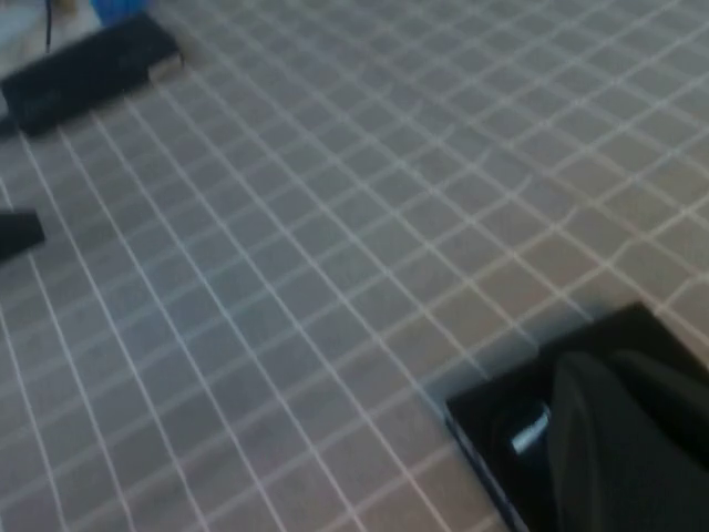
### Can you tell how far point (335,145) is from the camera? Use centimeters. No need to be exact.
61

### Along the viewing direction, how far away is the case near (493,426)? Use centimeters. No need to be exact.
38

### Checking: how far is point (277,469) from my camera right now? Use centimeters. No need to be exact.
42

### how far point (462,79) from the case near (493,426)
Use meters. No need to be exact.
0.38

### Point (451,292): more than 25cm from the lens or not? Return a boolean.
True

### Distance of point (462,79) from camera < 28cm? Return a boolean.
False

